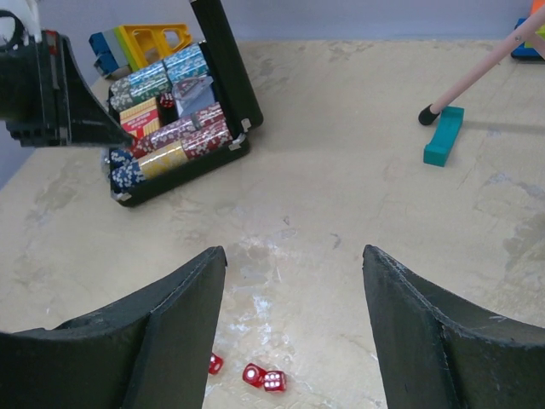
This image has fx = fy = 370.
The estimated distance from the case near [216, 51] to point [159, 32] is 15 inches.
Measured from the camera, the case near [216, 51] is 16 inches away.
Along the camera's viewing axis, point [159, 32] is 29 inches out.
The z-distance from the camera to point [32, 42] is 13 inches.
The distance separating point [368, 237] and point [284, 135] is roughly 8 inches.
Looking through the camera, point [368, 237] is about 16 inches away.
